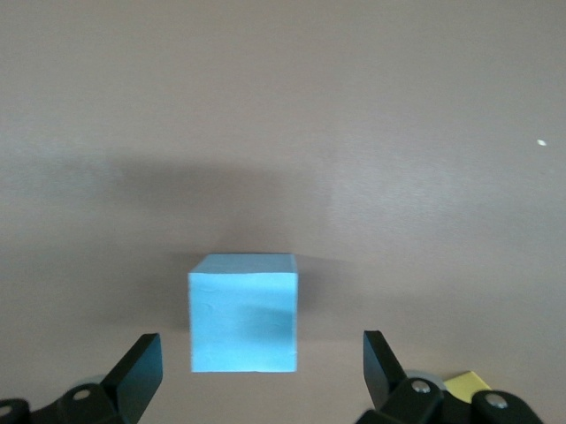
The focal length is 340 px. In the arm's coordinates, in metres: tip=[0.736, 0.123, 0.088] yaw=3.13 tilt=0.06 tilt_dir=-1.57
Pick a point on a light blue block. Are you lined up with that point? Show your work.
Light blue block: at (242, 293)
Where the gripper would land: (265, 313)
Error right in the image ≈ -0.013 m
Error up in the image ≈ 0.012 m
Image right, in the arm's axes = (cos(yaw), sin(yaw)) = (cos(3.13), sin(3.13)) = (-1.000, 0.012)
Image up, in the arm's axes = (-sin(yaw), cos(yaw)) = (-0.012, -1.000)
Move = error right × image right + error up × image up = -0.013 × (-1.000, 0.012) + 0.012 × (-0.012, -1.000) = (0.013, -0.012) m
Target = tip + move = (0.736, 0.123) + (0.013, -0.012) = (0.749, 0.111) m
Length of the move = √(0.013² + (-0.012)²) = 0.018 m
Lined up (within 0.02 m)? 0.018 < 0.02, so yes
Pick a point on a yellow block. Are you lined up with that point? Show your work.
Yellow block: at (462, 386)
Where the gripper would land: (265, 313)
Error right in the image ≈ 0.142 m
Error up in the image ≈ -0.074 m
Image right, in the arm's axes = (cos(yaw), sin(yaw)) = (cos(3.13), sin(3.13)) = (-1.000, 0.012)
Image up, in the arm's axes = (-sin(yaw), cos(yaw)) = (-0.012, -1.000)
Move = error right × image right + error up × image up = 0.142 × (-1.000, 0.012) + (-0.074) × (-0.012, -1.000) = (-0.141, 0.076) m
Target = tip + move = (0.736, 0.123) + (-0.141, 0.076) = (0.595, 0.199) m
Length of the move = √((-0.141)² + 0.076²) = 0.160 m
Lined up (within 0.02 m)? 0.160 ≥ 0.02, so no
